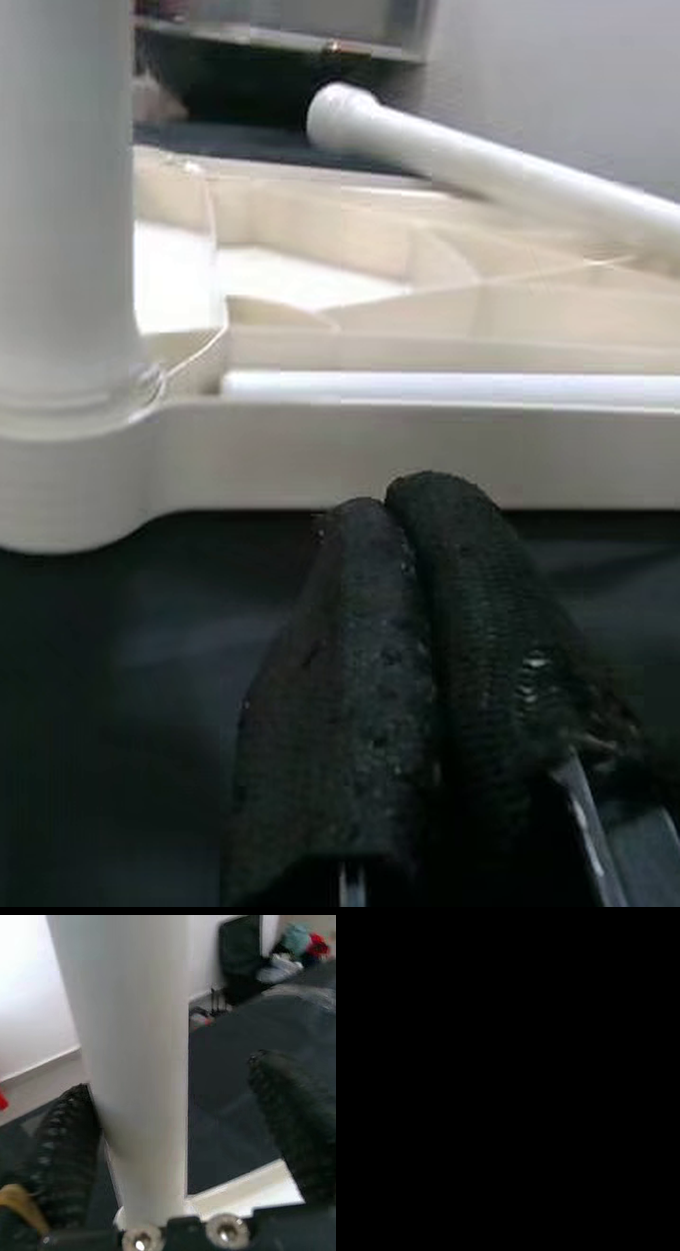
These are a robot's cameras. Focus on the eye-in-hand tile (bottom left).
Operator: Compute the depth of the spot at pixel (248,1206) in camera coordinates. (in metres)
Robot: The depth is 0.239m.
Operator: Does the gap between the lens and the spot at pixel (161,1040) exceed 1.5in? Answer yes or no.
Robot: yes
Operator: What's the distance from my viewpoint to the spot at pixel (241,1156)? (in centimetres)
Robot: Looks like 29.6cm.
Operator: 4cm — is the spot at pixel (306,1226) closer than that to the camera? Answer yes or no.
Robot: no
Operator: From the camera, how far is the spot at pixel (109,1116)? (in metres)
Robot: The camera is 0.088m from the spot at pixel (109,1116).
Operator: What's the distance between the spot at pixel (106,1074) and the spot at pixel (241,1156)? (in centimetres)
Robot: They're about 24.8cm apart.
